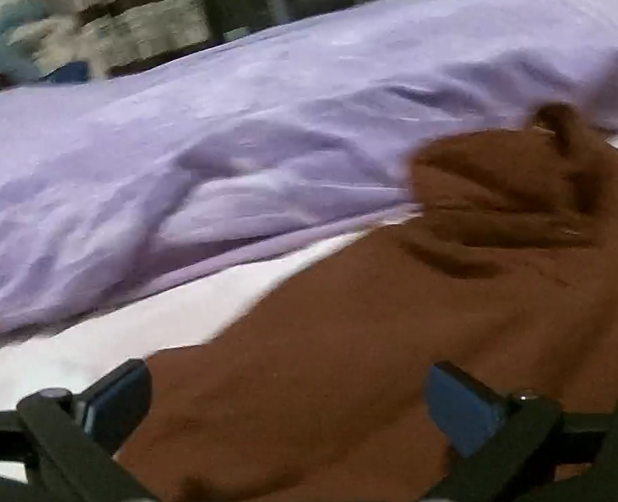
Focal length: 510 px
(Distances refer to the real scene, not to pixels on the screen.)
The distance of pixel (91, 267) from pixel (309, 240) is about 6.6 inches.
Measured from the camera, the farther of pixel (91, 267) and pixel (601, 28) is pixel (601, 28).
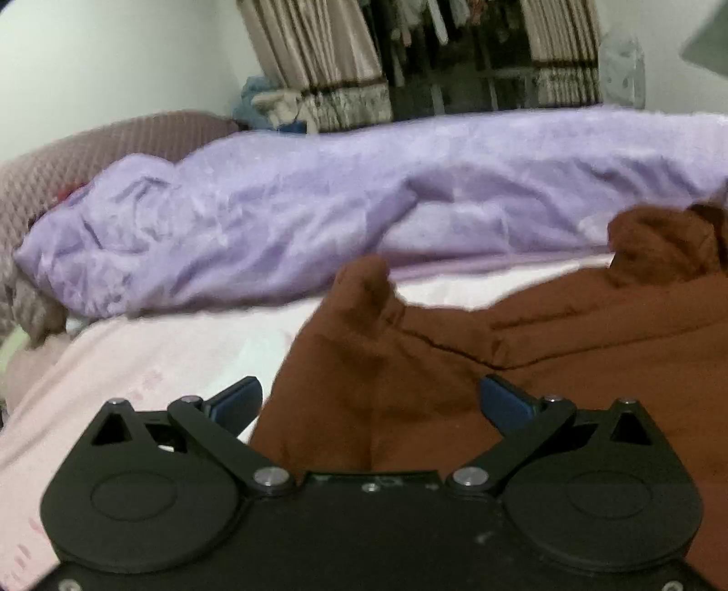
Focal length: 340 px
The distance of pixel (634, 304) from pixel (355, 513) is about 7.6 inches.
Measured from the camera, the farther of pixel (609, 63) and pixel (466, 81) is pixel (466, 81).
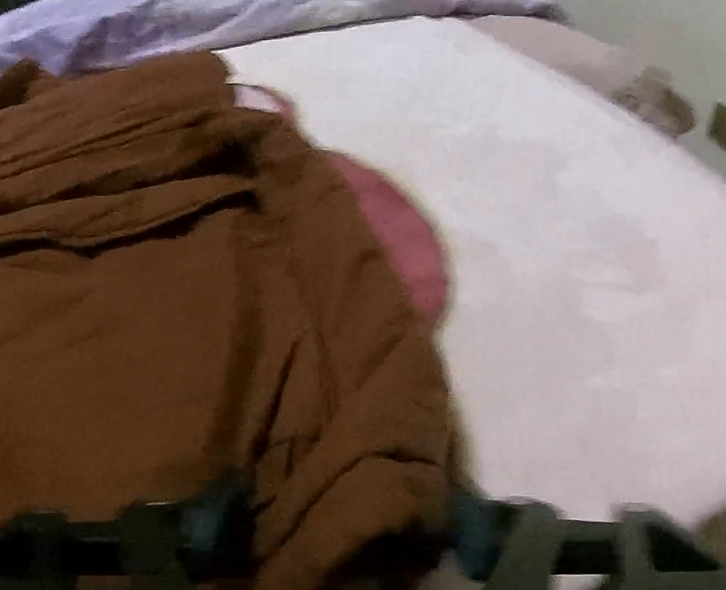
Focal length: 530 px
The distance of pixel (333, 69) from pixel (504, 473) is about 16.1 inches.
Measured from the camera, the farther of pixel (675, 392) and pixel (701, 103) is pixel (701, 103).
